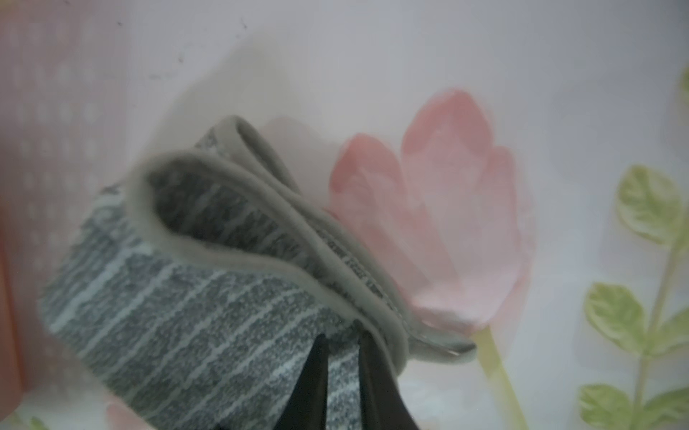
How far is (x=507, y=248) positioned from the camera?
103 mm

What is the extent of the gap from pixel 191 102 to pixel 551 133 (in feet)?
0.468

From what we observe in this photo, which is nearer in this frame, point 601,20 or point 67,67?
point 601,20

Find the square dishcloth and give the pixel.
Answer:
(186, 316)

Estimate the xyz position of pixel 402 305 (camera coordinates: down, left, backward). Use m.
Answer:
(0.039, -0.027, -0.108)

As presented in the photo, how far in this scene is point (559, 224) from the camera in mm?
98

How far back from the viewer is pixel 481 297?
109 millimetres

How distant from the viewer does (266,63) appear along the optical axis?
95 mm

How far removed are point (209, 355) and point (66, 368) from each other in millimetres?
143

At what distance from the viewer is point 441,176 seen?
3.86 inches

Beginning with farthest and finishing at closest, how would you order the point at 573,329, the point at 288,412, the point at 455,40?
the point at 573,329 > the point at 455,40 > the point at 288,412

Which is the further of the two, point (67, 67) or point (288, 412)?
point (67, 67)

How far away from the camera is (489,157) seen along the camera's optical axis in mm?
94

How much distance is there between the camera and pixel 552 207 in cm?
9.7

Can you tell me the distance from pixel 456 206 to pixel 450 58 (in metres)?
0.052

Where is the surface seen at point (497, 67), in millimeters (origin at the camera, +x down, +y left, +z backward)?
(-49, -56, -87)

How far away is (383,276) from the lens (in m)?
0.107

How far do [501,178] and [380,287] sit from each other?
64mm
